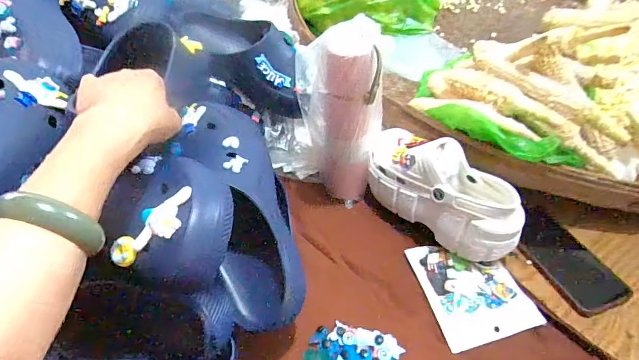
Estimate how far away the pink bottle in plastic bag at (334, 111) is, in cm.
56.4
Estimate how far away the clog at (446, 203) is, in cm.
53.9
